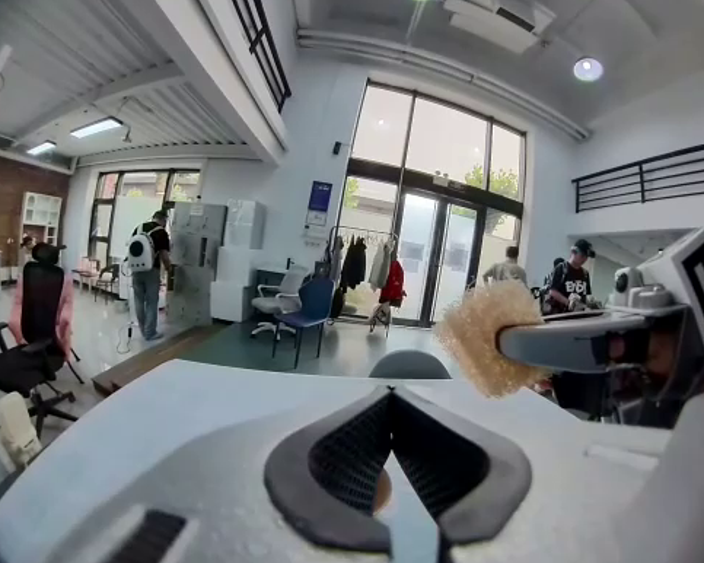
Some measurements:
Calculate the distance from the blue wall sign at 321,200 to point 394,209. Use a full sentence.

Point 394,209 lies at a distance from the blue wall sign at 321,200 of about 122 cm.

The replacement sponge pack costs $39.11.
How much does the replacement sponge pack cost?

The replacement sponge pack costs $39.11.

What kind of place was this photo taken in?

It was taken in a large, high-ceilinged indoor room with tall windows and a white table in front.

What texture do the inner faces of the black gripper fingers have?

They have a fine grid-like texture.

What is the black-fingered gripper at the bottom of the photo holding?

Nothing that can be seen

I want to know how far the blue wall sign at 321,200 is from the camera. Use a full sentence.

Measured from the camera, the blue wall sign at 321,200 is 326 cm away.

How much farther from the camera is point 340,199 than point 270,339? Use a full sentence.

Seen from the camera, point 340,199 lies further off than point 270,339 by about 75 cm.

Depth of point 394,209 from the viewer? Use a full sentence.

The range from the camera to point 394,209 is 356 cm.

